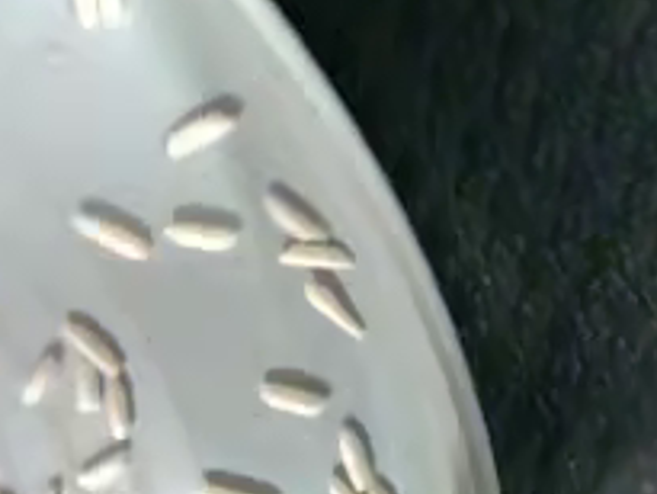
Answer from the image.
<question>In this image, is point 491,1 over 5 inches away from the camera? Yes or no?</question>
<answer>No.</answer>
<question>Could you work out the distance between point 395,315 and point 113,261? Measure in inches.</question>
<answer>1.1 inches.</answer>
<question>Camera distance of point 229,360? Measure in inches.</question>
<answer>4.1 inches.</answer>
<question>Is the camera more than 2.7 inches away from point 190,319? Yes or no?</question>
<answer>Yes.</answer>
